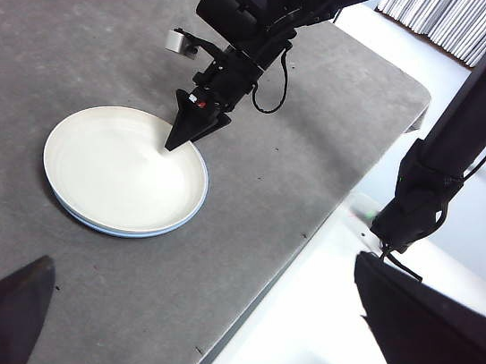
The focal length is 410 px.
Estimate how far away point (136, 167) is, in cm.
53.9
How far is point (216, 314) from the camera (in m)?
0.450
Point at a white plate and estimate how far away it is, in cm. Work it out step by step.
Pixel: (113, 175)
Edges: (46, 171), (206, 171)
Apparent span = 206 - 46 = 160 px
True span ≈ 20.2 cm
Distance = focal length · true span / apparent span = 410 · 20.2 / 160 = 51.8 cm
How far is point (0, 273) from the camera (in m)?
0.410
